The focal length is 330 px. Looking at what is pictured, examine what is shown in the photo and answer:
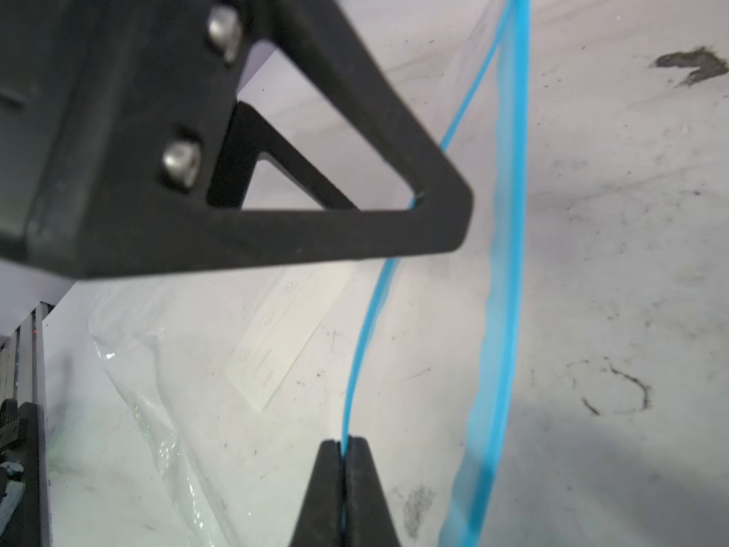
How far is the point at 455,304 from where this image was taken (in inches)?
6.88

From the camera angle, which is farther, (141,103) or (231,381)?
(231,381)

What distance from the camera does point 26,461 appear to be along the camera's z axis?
10.16 inches

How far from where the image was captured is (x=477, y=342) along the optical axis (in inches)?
6.34

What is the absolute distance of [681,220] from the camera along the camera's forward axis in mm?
149

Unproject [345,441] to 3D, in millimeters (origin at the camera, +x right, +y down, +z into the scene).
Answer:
(-10, 76, 165)

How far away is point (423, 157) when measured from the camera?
0.075 m

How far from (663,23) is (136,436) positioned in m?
0.418

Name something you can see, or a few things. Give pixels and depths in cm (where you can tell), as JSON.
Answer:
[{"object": "bag", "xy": [188, 368], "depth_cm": 24.2}, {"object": "zipper", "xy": [508, 266]}]

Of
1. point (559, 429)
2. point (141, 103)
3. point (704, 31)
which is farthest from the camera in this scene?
point (704, 31)

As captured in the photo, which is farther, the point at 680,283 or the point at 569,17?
the point at 569,17

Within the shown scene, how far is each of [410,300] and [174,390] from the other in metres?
0.184

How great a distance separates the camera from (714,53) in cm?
17.9

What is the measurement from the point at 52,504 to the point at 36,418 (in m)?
0.108

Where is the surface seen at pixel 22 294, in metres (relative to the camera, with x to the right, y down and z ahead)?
(-0.490, 0.028, 0.444)

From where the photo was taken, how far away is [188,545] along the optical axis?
0.174 metres

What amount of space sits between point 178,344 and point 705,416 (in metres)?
0.300

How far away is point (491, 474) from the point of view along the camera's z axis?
0.427 ft
